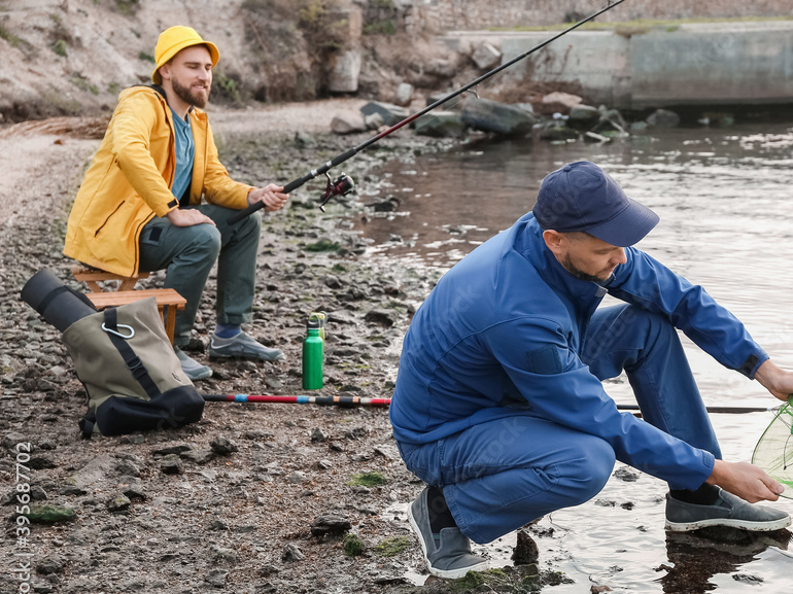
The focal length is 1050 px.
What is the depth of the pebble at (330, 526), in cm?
359.0
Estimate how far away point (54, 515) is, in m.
3.58
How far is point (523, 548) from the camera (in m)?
3.50
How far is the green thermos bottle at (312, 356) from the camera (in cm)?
505.9
